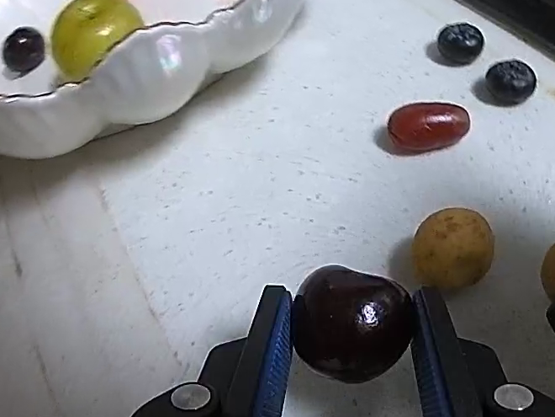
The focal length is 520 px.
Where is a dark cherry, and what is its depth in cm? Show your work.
Pixel: (354, 323)
Edge pixels: (337, 379), (364, 274)
Span in the image = √((364 − 337)² + (379 − 274)²) = 108 px
True span ≈ 2.4 cm
Depth = focal length × true span / span in the image = 520 × 2.4 / 108 = 11.6 cm
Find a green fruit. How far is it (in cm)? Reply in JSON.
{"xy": [92, 23], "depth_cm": 20.2}
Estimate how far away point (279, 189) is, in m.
0.196
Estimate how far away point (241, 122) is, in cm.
22.1
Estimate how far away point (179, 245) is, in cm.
18.3
